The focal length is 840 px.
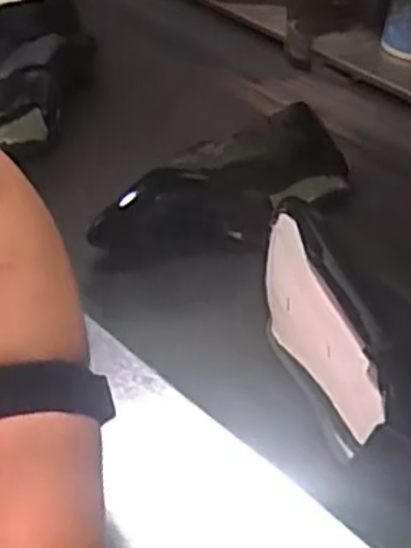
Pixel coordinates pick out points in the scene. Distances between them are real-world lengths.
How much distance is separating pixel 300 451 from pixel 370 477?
5.6 cm

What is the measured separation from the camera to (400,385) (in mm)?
592

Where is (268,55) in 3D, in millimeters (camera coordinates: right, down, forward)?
(76, -263, 1000)

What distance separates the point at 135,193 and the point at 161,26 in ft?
1.38

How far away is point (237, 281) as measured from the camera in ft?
2.46

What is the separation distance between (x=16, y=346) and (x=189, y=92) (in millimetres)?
713

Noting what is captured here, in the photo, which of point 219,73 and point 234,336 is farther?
point 219,73

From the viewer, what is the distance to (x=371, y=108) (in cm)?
94.0

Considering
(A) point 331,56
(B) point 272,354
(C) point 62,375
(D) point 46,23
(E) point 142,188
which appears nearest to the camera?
(C) point 62,375

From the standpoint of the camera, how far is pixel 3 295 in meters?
0.34

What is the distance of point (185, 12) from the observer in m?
1.10

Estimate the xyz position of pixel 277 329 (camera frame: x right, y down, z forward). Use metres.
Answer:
(0.058, 0.045, 0.682)

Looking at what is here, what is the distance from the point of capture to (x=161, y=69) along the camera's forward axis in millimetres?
1050

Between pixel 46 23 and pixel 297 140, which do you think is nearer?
pixel 297 140

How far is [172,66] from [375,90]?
25.6 cm

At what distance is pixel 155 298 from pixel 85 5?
567mm

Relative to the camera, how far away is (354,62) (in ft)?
3.29

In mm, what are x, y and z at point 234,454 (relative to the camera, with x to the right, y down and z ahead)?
(19, 123, 578)

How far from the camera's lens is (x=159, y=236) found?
763 mm

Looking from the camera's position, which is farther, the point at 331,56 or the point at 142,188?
the point at 331,56

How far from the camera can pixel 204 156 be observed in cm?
76.6

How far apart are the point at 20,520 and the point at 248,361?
0.39m

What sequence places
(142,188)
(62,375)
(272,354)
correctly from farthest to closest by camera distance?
1. (142,188)
2. (272,354)
3. (62,375)
